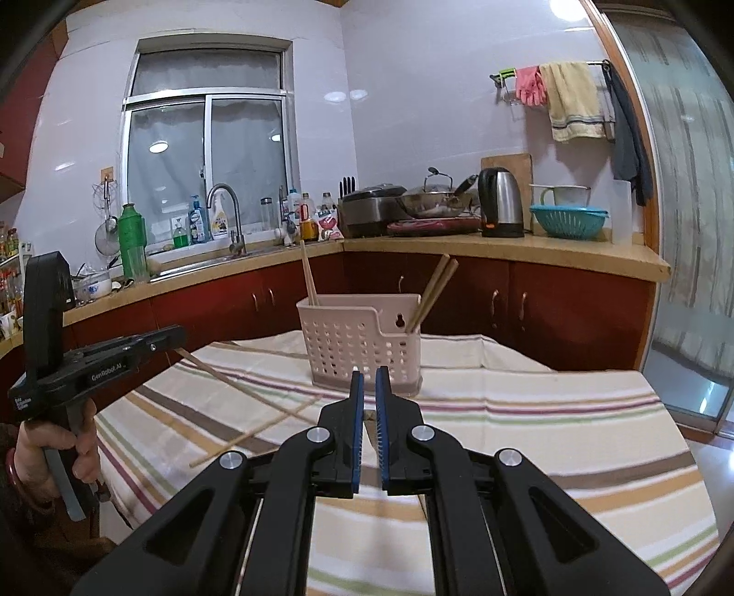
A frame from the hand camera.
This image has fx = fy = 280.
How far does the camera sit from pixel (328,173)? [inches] 65.3 inches.
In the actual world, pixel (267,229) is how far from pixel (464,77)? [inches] roughly 54.7 inches
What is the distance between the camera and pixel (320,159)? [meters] That's 1.601 meters.
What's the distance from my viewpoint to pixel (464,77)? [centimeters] Looks like 98.4 centimeters.
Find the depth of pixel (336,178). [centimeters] It's about 170.4 centimeters away.
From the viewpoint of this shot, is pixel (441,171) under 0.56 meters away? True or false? false
